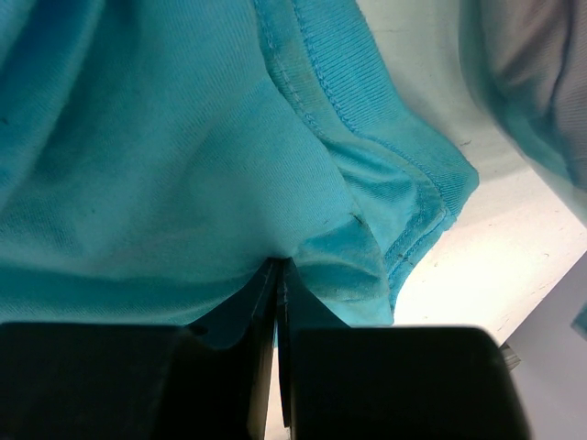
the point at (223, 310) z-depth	9.0 centimetres.
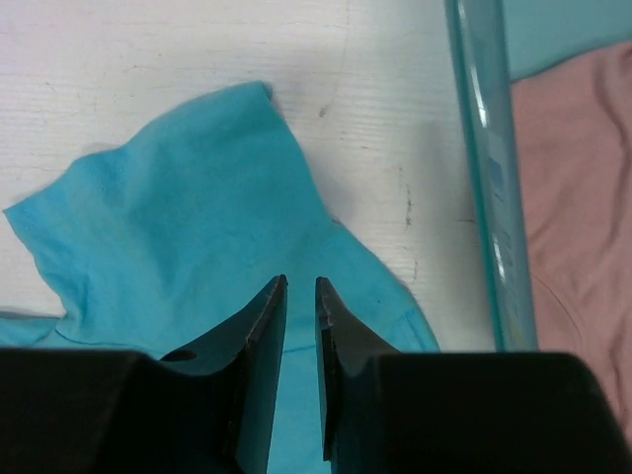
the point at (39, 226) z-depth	21.0 centimetres.
